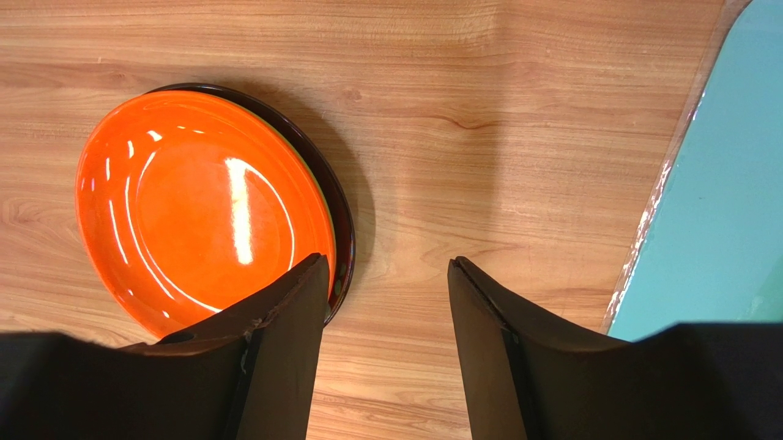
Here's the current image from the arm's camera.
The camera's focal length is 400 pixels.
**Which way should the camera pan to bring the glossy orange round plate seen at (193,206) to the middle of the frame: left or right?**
left

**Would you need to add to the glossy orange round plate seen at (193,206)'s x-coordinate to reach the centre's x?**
yes

